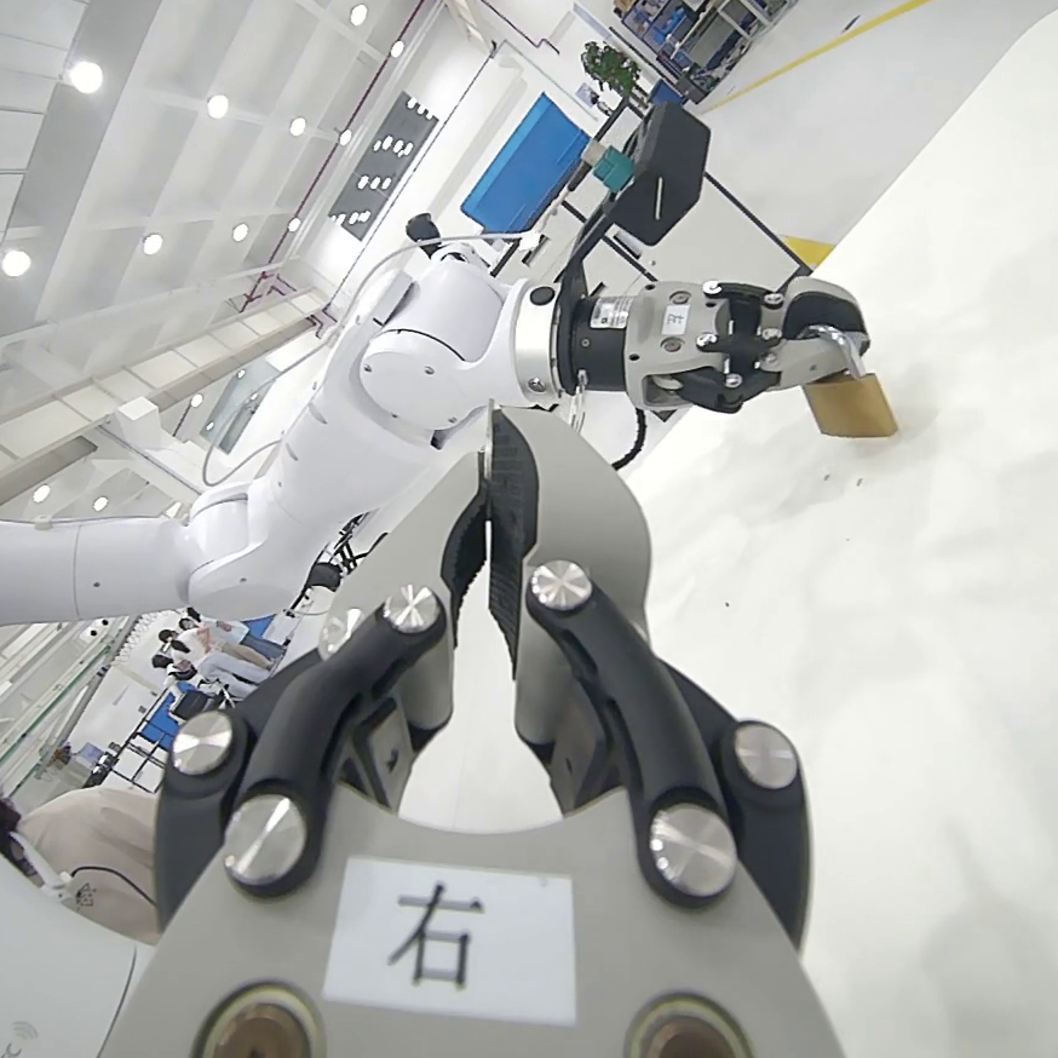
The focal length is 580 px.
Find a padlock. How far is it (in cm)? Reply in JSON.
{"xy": [854, 407], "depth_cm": 29.5}
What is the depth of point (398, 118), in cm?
564.3
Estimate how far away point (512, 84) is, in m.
5.525
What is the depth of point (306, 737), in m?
0.069
